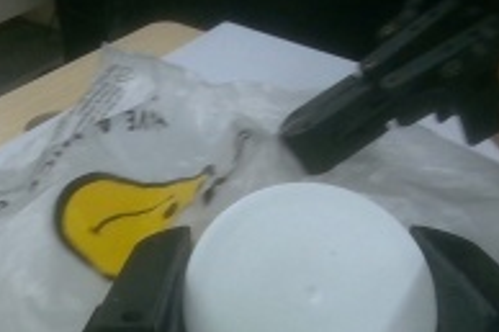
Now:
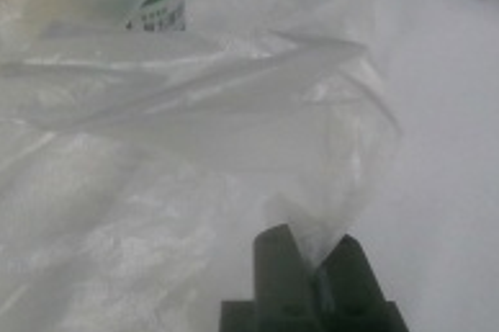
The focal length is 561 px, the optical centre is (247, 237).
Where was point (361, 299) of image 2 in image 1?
on the gripper
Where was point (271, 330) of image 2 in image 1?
on the gripper
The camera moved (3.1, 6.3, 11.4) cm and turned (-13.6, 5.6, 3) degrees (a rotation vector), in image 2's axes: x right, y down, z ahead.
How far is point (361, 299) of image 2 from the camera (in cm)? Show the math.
Match in image 1: it moves with the camera, so can't triangulate
Depth by eye ≈ 8.8 cm
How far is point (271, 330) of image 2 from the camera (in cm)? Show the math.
Match in image 1: it moves with the camera, so can't triangulate
Depth by eye ≈ 8.1 cm
